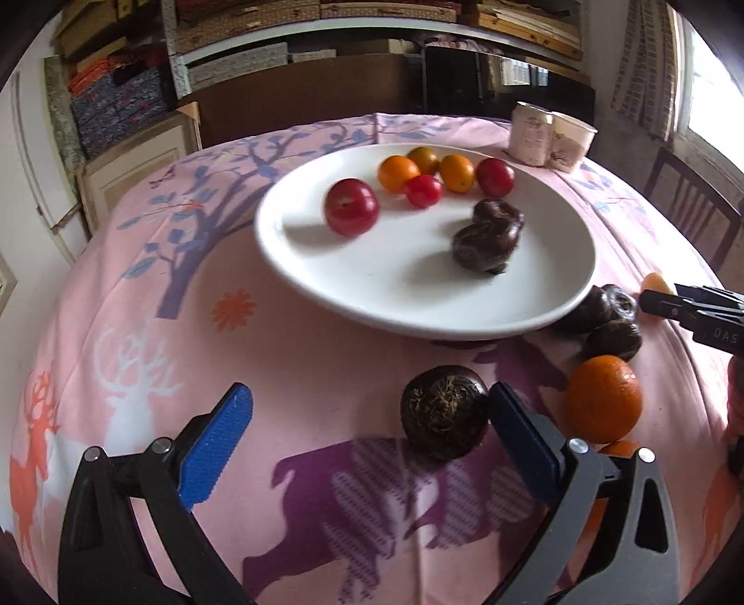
Tell me whether the tangerine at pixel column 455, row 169 needs to go down or up in the image to reach the white plate at pixel column 396, row 278. -> down
Is the red tomato at pixel column 352, row 209 narrow enough to fit between fingers that open to 1.7 cm? -> no
Against the orange at pixel column 396, row 171, is the white plate at pixel column 396, row 278 down or up in the picture? -> down
